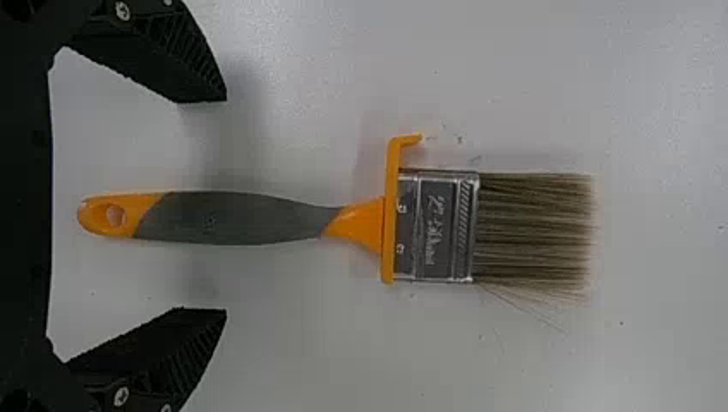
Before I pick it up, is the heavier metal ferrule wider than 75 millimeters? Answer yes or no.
no

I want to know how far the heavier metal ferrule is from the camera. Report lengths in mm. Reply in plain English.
The camera depth at the heavier metal ferrule is 159 millimeters.

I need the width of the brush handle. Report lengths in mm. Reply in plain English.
A grasp on the brush handle requires a jaw opening of about 23 millimeters.

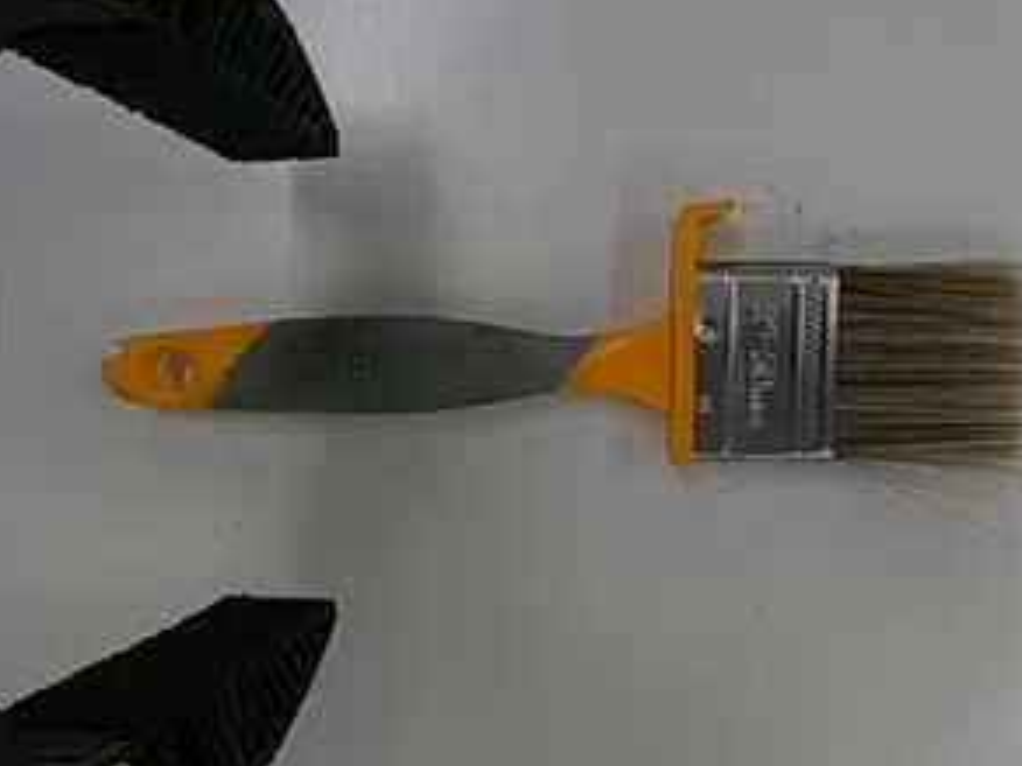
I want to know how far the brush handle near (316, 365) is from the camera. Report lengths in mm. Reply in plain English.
The camera depth at the brush handle near (316, 365) is 180 millimeters.

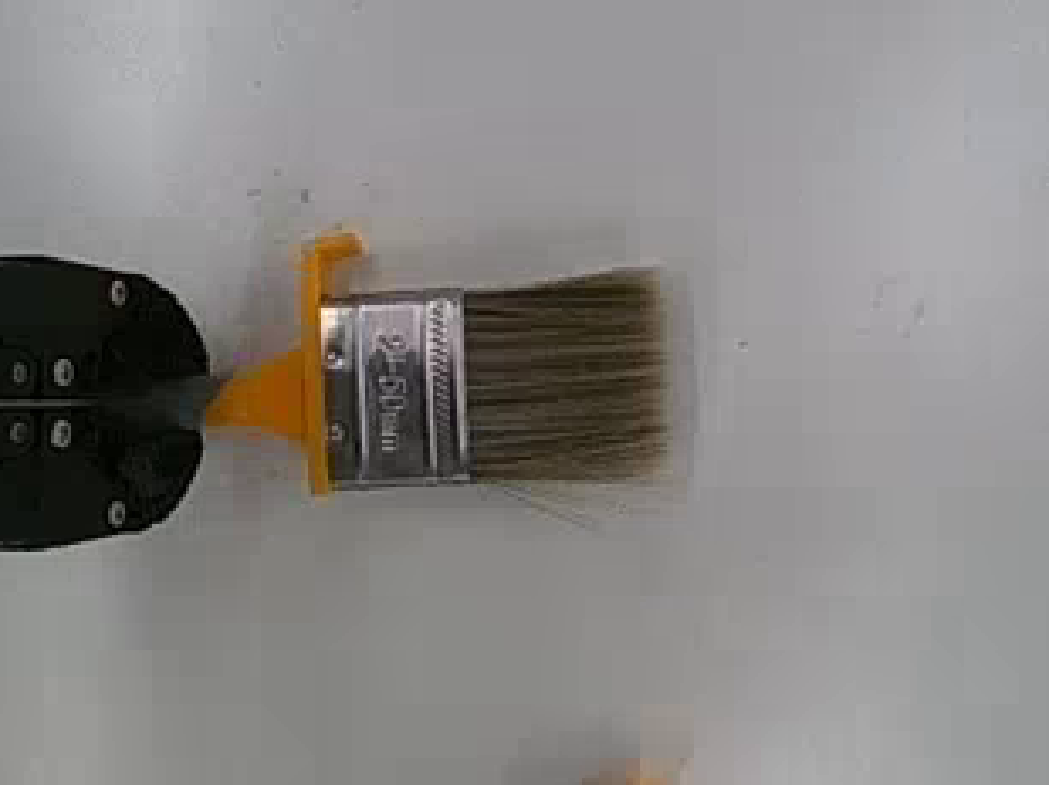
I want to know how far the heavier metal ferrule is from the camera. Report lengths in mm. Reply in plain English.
The camera depth at the heavier metal ferrule is 180 millimeters.

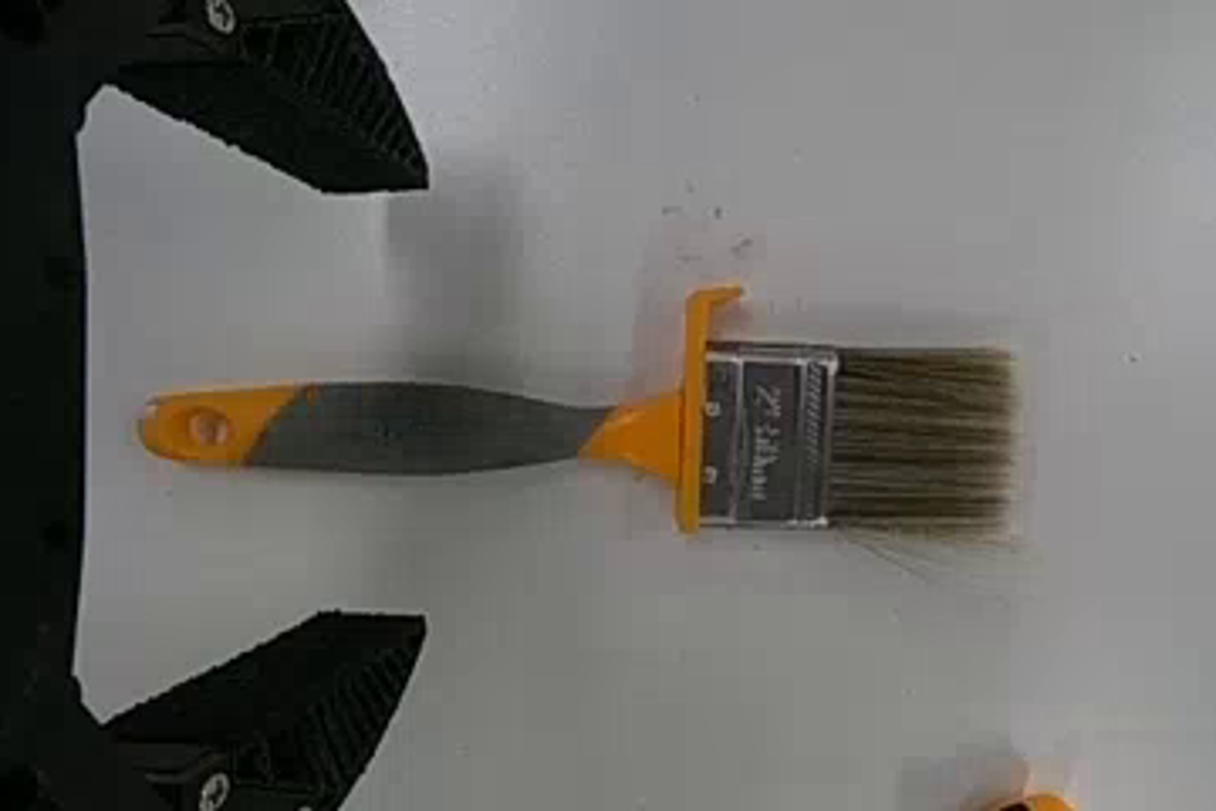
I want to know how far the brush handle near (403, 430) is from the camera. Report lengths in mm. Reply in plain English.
The camera depth at the brush handle near (403, 430) is 187 millimeters.

